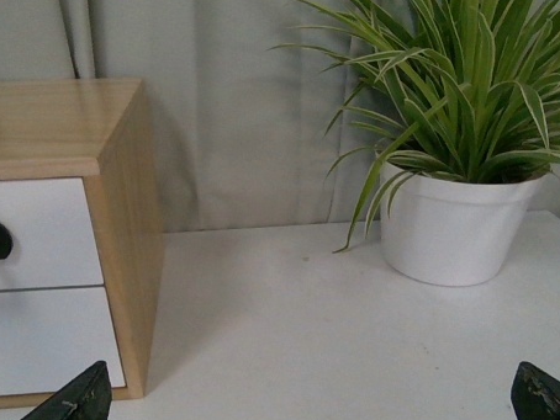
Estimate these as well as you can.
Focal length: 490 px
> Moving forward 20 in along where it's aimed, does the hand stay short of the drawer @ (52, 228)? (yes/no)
no
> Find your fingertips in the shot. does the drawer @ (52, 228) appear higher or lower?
higher
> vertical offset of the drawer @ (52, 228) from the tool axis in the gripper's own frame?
down: 6.9 cm
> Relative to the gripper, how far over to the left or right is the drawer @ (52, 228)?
left: 14.5 cm
